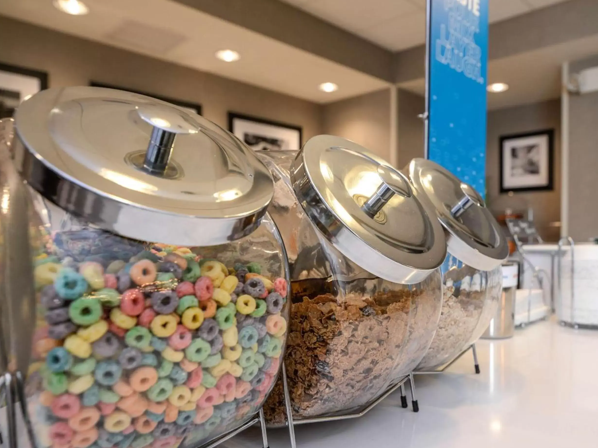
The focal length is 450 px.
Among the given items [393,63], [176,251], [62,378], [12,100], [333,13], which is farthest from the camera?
[393,63]

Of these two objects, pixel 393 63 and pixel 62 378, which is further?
pixel 393 63

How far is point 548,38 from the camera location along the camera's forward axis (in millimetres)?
2912

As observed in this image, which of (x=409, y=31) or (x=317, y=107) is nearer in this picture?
(x=409, y=31)

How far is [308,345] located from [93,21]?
2785mm

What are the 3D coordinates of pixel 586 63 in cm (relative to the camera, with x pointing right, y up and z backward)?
(205, 114, -309)

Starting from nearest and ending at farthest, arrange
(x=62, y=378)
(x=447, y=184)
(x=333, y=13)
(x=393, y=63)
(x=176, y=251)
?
1. (x=62, y=378)
2. (x=176, y=251)
3. (x=447, y=184)
4. (x=333, y=13)
5. (x=393, y=63)

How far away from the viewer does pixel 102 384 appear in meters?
0.28

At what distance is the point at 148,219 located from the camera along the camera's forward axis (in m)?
0.29

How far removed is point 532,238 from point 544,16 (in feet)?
4.92

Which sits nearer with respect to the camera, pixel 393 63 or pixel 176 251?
pixel 176 251

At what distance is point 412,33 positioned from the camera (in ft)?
11.0

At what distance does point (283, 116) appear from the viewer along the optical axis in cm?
405

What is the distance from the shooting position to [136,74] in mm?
3086

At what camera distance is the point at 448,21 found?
3.40 feet

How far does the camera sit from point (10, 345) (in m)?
0.29

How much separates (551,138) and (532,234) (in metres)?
1.75

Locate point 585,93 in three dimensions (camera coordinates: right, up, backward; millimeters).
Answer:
(2041, 932, -3094)

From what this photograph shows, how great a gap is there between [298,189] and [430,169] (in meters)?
0.33

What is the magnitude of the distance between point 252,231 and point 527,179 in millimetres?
4439

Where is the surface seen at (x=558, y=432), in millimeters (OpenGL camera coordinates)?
(294, -237, -495)

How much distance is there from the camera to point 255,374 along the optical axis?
37 cm

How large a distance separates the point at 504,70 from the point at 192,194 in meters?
3.60
